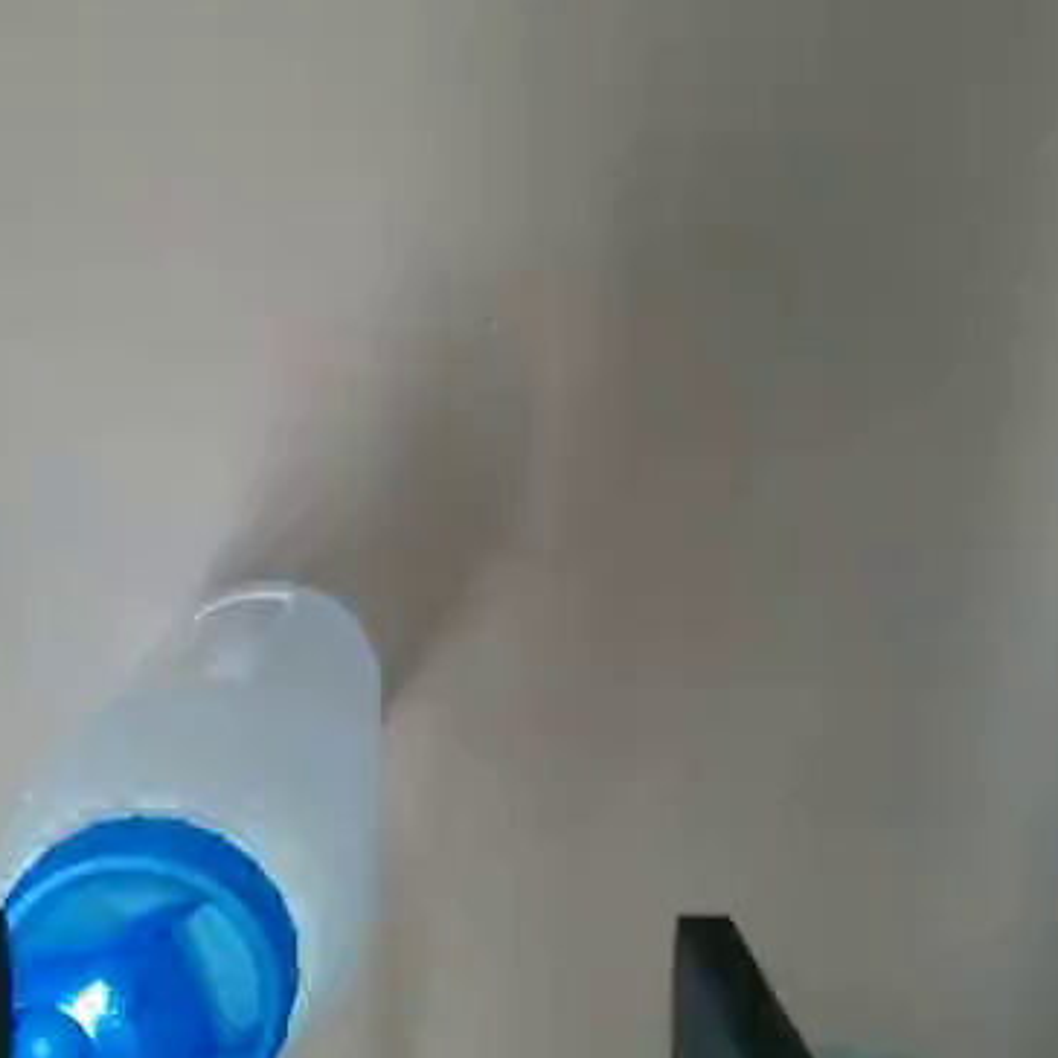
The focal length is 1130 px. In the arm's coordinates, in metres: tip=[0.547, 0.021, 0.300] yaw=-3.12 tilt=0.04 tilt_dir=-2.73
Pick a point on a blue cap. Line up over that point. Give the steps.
Blue cap: pixel (155, 969)
Where the gripper would land: (376, 607)
Offset right in the picture ~ -0.038 m
Offset up in the picture ~ -0.030 m
Picture right, in the arm's axes = (cos(yaw), sin(yaw)) = (cos(-3.12), sin(-3.12)) = (-1.000, -0.022)
Picture up, in the arm's axes = (-sin(yaw), cos(yaw)) = (0.022, -1.000)
Move = offset right * picture right + offset up * picture up = -0.038 * (-1.000, -0.022) + (-0.030) * (0.022, -1.000) = (0.037, 0.031) m
Target = tip + move = (0.547, 0.021) + (0.037, 0.031) = (0.584, 0.052) m
Length of the move = sqrt(0.037**2 + 0.031**2) = 0.048 m
Lined up to begin with (within 0.02 m)? 0.048 >= 0.02, so no
